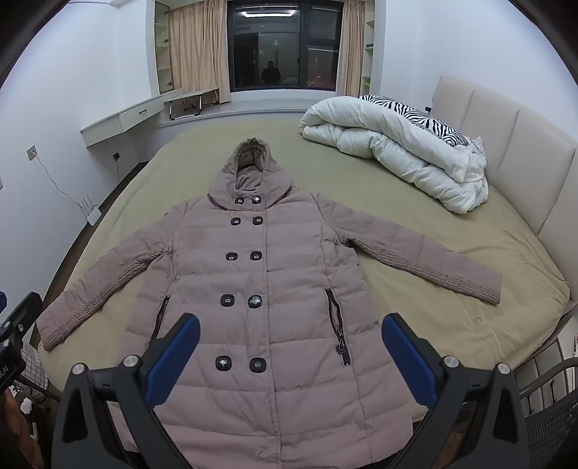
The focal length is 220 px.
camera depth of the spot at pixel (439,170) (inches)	25.9
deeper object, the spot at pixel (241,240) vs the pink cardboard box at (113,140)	Not in this picture.
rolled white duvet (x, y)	(397,144)
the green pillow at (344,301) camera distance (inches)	Not in frame.
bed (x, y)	(435,319)
